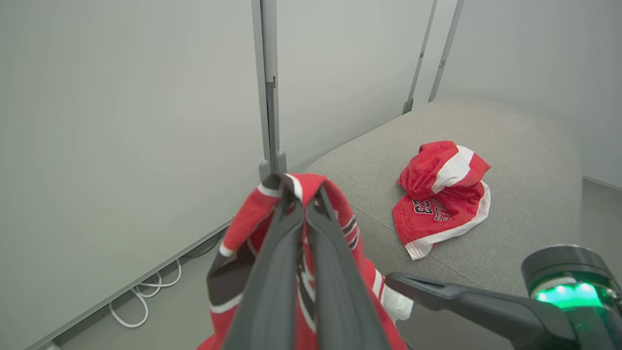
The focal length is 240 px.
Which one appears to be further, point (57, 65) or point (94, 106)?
point (94, 106)

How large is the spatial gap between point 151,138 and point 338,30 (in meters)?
0.662

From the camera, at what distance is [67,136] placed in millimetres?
396

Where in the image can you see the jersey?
(252, 219)

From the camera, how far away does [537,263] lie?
13.6cm

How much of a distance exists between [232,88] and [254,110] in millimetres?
95

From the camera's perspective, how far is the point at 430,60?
1326mm

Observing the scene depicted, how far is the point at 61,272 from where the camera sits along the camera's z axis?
464mm

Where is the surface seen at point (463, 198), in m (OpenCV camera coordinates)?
(0.275, 0.056, 0.418)

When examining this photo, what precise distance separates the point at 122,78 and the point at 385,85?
110.0 centimetres

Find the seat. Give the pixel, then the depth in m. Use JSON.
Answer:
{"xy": [525, 146], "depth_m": 0.630}

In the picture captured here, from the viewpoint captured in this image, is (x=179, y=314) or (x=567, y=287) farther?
(x=179, y=314)

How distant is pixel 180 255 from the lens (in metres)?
0.687

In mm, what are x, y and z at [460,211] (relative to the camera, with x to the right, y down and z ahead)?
(254, 74, 392)

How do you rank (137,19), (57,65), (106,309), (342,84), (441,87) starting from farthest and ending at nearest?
1. (441,87)
2. (342,84)
3. (106,309)
4. (137,19)
5. (57,65)

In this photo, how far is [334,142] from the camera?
3.529 ft

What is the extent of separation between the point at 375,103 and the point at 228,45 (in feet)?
2.772

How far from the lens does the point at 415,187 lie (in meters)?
0.420

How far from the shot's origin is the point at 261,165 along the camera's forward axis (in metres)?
0.790
